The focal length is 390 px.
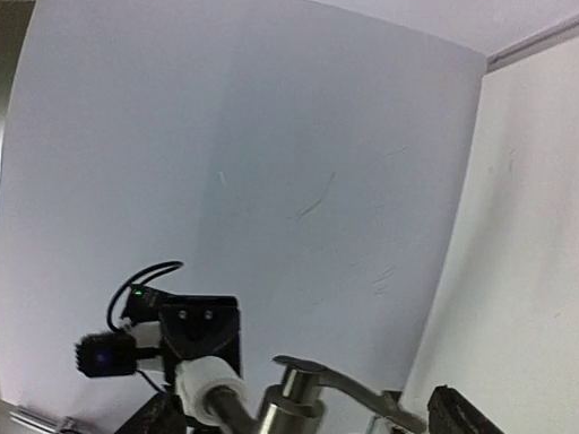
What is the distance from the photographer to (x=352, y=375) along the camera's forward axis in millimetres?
770

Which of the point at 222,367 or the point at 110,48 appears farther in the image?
the point at 110,48

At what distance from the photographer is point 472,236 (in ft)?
2.064

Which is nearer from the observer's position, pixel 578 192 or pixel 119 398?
pixel 578 192

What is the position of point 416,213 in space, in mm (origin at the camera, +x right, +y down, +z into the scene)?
(245, -8, 726)

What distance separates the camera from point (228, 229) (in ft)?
2.370

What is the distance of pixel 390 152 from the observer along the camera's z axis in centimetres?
71.1

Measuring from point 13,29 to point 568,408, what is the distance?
1.603 meters

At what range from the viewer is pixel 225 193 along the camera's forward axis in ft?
2.342

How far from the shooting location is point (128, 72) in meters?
0.678

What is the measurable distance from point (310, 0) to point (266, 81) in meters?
0.186

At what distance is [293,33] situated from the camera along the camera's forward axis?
67.9 centimetres

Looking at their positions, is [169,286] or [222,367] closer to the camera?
[222,367]

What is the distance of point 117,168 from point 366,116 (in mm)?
487

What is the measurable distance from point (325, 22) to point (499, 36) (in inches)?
12.98

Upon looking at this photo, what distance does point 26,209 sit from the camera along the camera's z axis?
0.703 m

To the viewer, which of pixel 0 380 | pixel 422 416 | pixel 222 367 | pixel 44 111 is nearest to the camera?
pixel 222 367

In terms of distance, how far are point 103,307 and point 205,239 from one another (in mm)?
273

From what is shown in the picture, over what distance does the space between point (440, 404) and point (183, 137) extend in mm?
684

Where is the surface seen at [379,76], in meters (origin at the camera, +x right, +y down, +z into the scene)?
(0.169, -0.267, 0.693)

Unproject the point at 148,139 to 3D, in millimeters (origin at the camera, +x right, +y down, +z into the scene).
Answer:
(-267, -146, 696)

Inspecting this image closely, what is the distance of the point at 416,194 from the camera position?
0.721 metres

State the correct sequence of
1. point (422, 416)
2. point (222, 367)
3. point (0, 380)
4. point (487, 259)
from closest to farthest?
point (222, 367) < point (487, 259) < point (422, 416) < point (0, 380)
